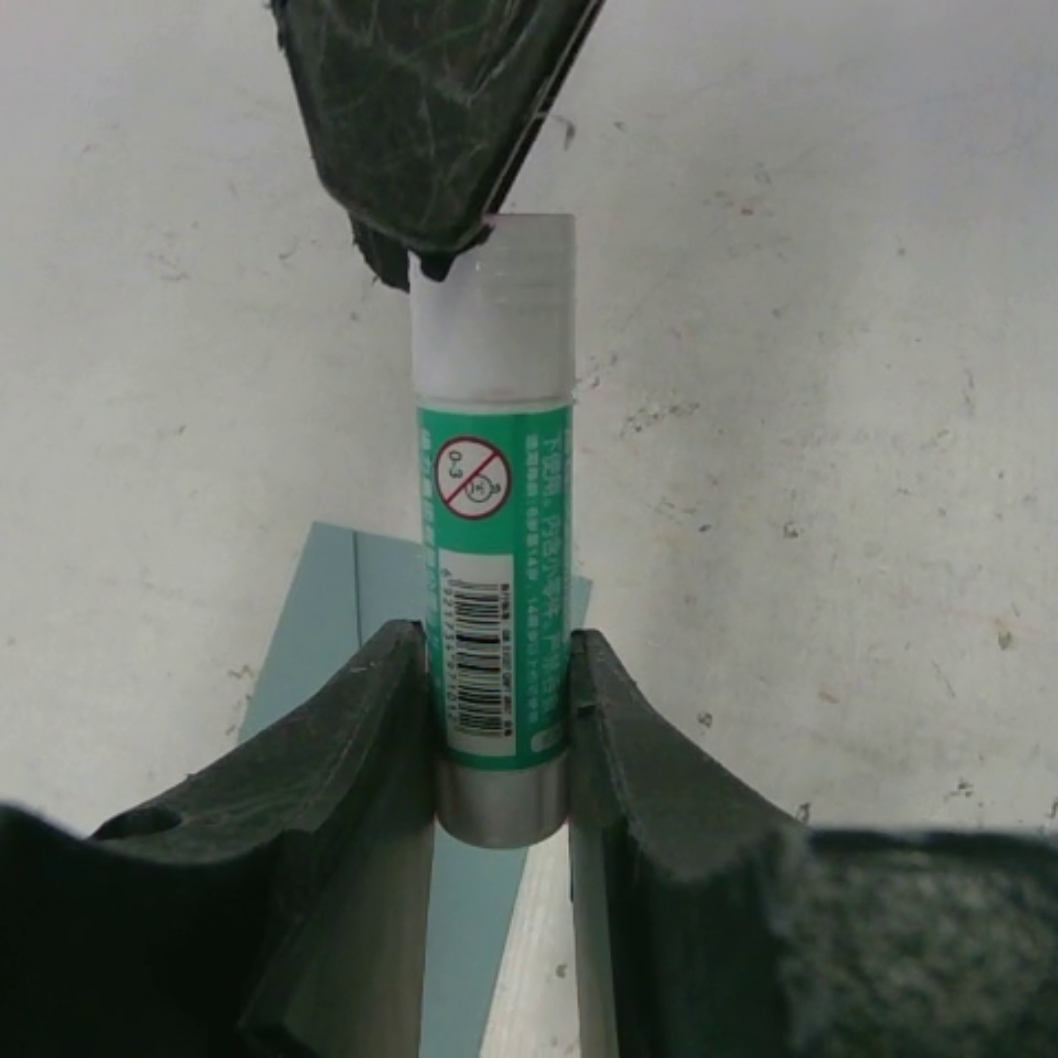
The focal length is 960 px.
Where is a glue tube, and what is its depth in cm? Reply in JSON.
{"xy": [488, 318], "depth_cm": 10.6}
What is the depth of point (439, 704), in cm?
10.6
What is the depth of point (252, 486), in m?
0.381
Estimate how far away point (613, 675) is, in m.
0.116
